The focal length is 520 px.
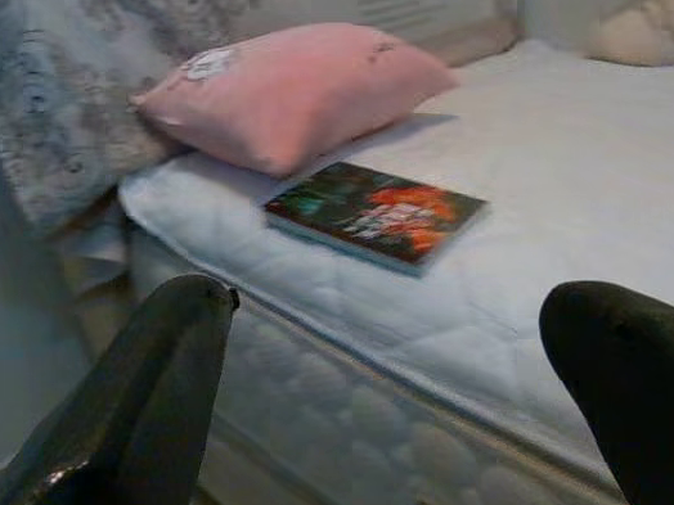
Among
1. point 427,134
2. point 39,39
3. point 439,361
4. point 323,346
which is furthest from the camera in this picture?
point 427,134

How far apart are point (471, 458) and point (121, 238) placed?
54.5cm

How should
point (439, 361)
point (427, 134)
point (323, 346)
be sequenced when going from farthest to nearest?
1. point (427, 134)
2. point (323, 346)
3. point (439, 361)

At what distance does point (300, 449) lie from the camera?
62.9 centimetres

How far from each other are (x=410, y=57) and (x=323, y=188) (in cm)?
29.0

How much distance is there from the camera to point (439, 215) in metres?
0.548

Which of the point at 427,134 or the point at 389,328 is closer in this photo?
the point at 389,328

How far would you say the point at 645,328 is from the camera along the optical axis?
7.4 centimetres

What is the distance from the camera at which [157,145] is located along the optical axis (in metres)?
0.732

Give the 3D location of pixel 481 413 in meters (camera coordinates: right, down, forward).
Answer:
(0.117, 0.130, 0.419)

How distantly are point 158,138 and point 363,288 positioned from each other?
41.0cm

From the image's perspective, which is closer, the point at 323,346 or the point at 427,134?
the point at 323,346

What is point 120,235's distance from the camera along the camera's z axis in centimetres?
73.5

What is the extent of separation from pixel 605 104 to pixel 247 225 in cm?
69.3

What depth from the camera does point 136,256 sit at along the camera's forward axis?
0.740 m

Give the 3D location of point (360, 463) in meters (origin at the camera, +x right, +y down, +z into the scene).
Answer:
(0.025, 0.224, 0.554)

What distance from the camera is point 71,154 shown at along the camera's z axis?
658mm

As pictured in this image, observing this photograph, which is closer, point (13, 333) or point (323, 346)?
point (323, 346)

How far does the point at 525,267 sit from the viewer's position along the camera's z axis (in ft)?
1.534

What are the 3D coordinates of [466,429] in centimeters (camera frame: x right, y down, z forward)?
(10.8, 14.9, 43.6)

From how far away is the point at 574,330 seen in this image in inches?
3.60

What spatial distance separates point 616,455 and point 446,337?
0.369 meters

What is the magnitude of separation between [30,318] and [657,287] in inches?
36.16
